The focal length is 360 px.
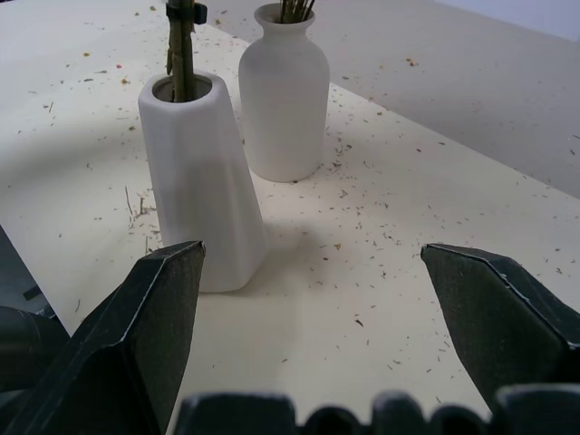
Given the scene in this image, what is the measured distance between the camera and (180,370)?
0.078 m

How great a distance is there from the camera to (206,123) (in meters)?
0.171

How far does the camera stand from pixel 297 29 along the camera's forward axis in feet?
0.854

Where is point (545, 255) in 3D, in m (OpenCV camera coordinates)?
(0.216, 0.032, 0.294)

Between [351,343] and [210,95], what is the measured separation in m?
0.178

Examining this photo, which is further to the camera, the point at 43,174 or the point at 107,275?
the point at 43,174

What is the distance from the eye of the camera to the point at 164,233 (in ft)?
0.737

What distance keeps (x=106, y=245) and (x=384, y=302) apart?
22.2 centimetres

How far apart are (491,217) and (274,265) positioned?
8.04 inches

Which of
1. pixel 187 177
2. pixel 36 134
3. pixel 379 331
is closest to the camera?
pixel 187 177

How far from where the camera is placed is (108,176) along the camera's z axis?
34.1cm

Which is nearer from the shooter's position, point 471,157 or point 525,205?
point 525,205

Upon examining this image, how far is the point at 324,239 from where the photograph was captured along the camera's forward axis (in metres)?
0.300

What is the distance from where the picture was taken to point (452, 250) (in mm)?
89

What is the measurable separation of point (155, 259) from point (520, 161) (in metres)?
0.417

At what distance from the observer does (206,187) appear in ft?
0.631

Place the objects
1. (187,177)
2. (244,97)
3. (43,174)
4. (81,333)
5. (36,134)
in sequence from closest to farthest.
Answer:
(81,333), (187,177), (244,97), (43,174), (36,134)

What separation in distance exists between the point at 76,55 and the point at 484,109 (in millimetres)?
565

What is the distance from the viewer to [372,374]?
22.7 centimetres

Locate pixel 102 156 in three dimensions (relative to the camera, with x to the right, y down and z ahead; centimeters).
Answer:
(-18.5, -6.1, 36.1)

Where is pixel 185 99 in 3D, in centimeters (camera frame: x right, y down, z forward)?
(-5.0, -5.8, 17.8)

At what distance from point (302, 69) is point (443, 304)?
0.225 m

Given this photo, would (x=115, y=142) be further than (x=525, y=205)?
Yes
